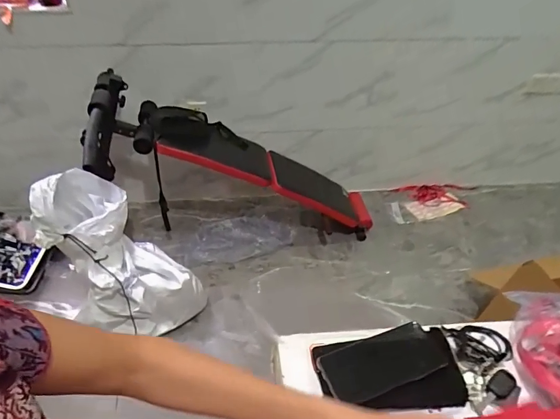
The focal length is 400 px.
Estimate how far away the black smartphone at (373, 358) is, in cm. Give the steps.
Edge pixels: (327, 387), (434, 341)
Actual span across the line of sight ~ 16.3 cm
Apparent span = sqrt((434 - 327)**2 + (387 - 341)**2) = 116 px
Distance from the camera = focal length * actual span / apparent span = 400 * 16.3 / 116 = 56.2 cm
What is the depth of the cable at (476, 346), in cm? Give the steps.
Edge pixels: (441, 326), (511, 357)
Actual span across the line of sight ~ 11.6 cm
Apparent span = sqrt((511 - 441)**2 + (357 - 326)**2) = 77 px
Distance from the camera = focal length * actual span / apparent span = 400 * 11.6 / 77 = 60.3 cm
